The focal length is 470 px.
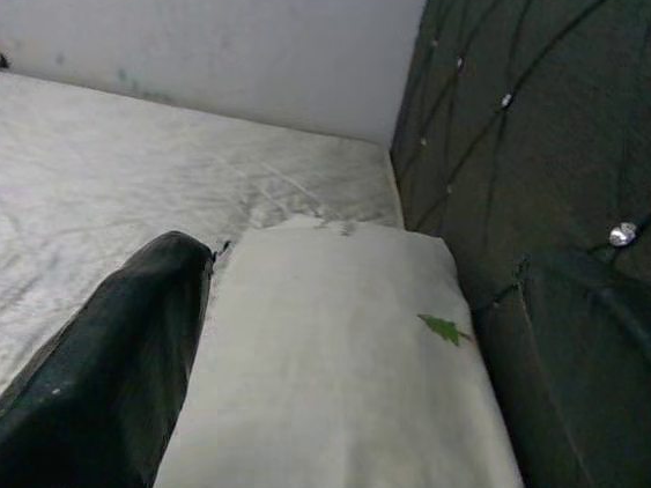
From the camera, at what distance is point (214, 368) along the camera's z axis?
43.5cm

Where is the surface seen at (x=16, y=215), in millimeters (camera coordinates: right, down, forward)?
(-517, -48, 789)

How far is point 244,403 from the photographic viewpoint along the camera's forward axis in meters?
0.38

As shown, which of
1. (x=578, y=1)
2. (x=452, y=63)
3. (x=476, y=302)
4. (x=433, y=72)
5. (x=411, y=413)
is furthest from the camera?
(x=433, y=72)

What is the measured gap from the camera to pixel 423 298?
0.51 meters

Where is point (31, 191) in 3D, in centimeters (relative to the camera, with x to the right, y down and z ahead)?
(-53.9, -9.7, 86.3)

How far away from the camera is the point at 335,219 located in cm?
97.8

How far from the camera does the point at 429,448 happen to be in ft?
1.13

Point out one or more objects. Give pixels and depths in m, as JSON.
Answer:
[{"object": "pillow", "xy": [328, 369], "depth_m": 0.399}]

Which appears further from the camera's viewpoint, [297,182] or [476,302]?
[297,182]

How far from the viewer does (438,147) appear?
32.80 inches

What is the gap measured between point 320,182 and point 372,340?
720 millimetres

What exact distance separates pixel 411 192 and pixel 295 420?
0.70m

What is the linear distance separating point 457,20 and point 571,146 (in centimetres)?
57.0

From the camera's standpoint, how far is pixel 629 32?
0.36 meters

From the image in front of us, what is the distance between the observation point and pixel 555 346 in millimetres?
89

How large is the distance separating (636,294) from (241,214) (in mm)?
876
